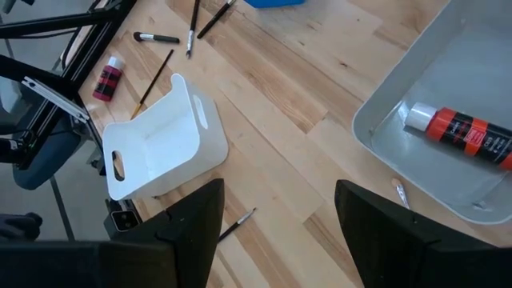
Find x, y, z, in meters, such that the red bottle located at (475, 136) is at the fingertip point plus (x, y, z) along the camera axes x right, y down, z forward.
[0.196, -0.027, 0.134]
